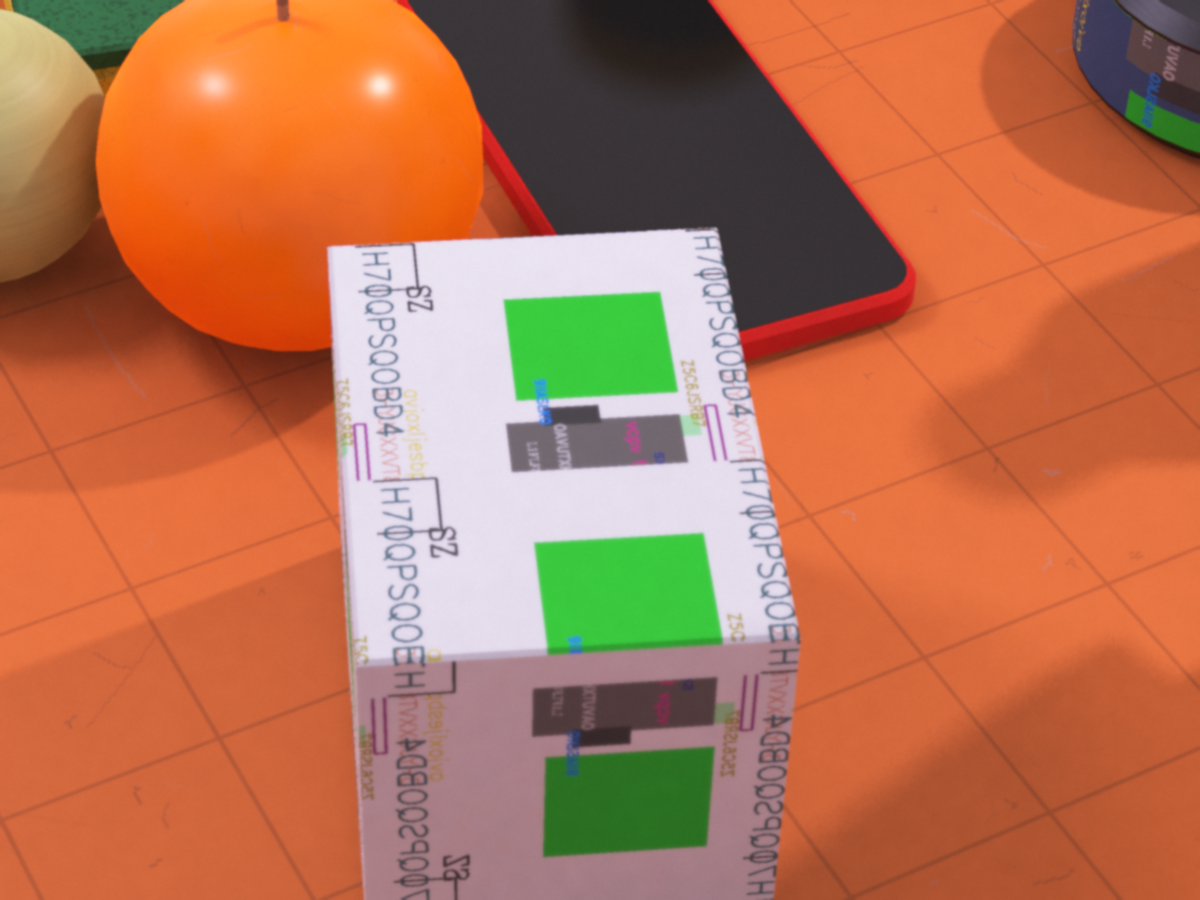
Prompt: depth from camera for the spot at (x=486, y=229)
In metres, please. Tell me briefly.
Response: The camera is 0.675 m from the spot at (x=486, y=229).

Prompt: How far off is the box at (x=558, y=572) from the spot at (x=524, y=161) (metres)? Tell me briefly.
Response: My estimate is 0.199 m.

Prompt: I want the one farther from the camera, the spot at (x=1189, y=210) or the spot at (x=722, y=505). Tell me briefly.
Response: The spot at (x=1189, y=210).

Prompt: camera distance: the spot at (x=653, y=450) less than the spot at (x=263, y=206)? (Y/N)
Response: Y

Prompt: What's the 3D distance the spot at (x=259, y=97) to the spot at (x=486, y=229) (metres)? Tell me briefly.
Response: Best guess: 0.090 m.

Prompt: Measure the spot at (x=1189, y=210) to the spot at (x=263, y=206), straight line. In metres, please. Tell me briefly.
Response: Approximately 0.212 m.

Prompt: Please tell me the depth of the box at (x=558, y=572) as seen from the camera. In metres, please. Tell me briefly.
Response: The box at (x=558, y=572) sits about 0.497 m away.

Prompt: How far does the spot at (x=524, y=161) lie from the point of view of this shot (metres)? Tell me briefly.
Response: Around 0.678 m.

